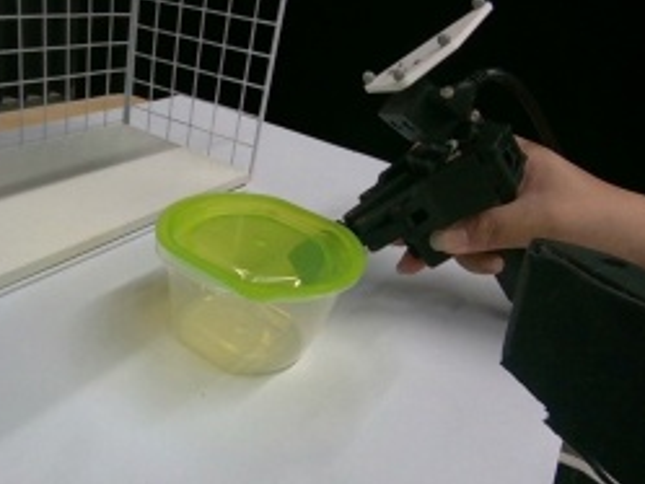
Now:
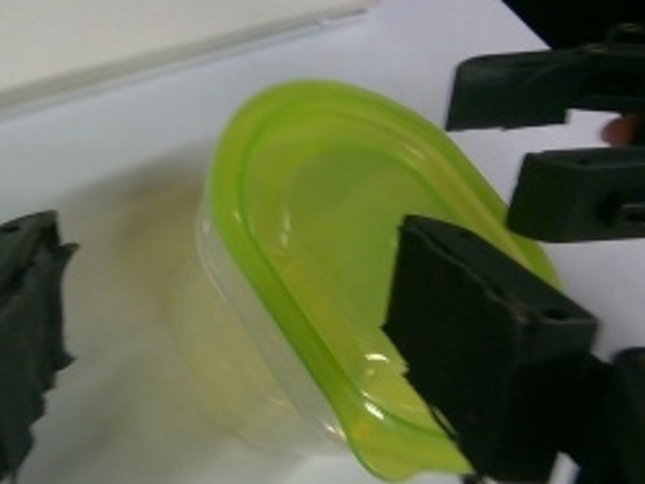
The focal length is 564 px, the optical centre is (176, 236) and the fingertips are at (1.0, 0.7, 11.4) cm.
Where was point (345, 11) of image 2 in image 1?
[226, 187]
